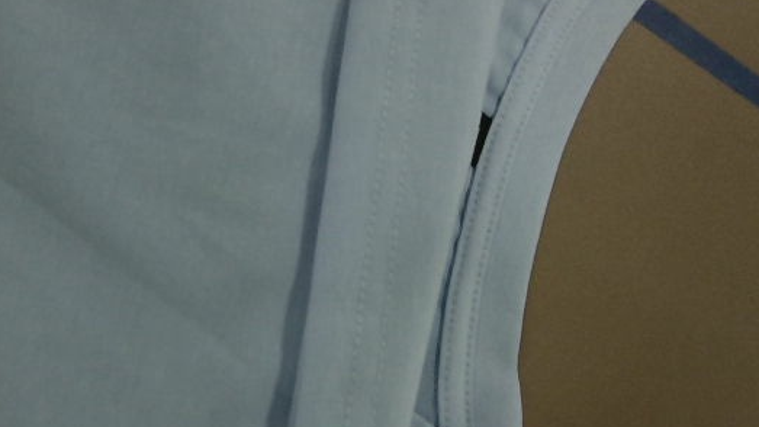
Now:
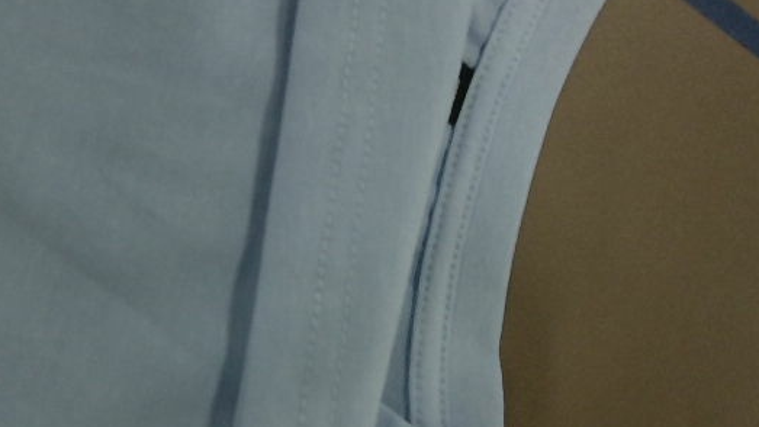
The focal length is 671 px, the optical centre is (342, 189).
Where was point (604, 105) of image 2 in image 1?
[609, 147]
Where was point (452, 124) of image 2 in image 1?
[473, 166]
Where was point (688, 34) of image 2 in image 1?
[684, 82]
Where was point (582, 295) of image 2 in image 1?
[592, 317]
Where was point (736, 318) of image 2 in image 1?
[734, 338]
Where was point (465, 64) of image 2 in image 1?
[484, 114]
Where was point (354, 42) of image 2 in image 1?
[388, 98]
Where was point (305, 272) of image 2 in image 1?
[347, 297]
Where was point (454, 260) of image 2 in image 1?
[477, 286]
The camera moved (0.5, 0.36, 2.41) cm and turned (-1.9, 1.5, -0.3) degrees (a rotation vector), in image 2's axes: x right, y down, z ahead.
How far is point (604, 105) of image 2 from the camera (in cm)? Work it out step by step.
Same point in image 1: (609, 147)
Lens distortion: small
With the camera's turn undone = (609, 147) rotated by (1.9, -1.5, 0.3) degrees = (590, 126)
Disparity in y = 126 − 105 = 21 px
Pixels from centre = 126 − 189 = -63 px
Depth = (focal length × move down − pixels from centre × move ahead) / disparity = (671 × 0.36 − (-63) × 2.41) / 21 = (241.56 − (-151.83)) / 21 = 393.39 / 21 = 18.7 cm
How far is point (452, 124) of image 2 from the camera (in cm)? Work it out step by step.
Same point in image 1: (473, 166)
Lens distortion: small
With the camera's turn undone = (473, 166) rotated by (1.9, -1.5, 0.3) degrees = (455, 144)
Disparity in y = 144 − 124 = 20 px
Pixels from centre = 144 − 189 = -45 px
Depth = (focal length × move down − pixels from centre × move ahead) / disparity = (671 × 0.36 − (-45) × 2.41) / 20 = (241.56 − (-108.45)) / 20 = 350.01 / 20 = 17.5 cm
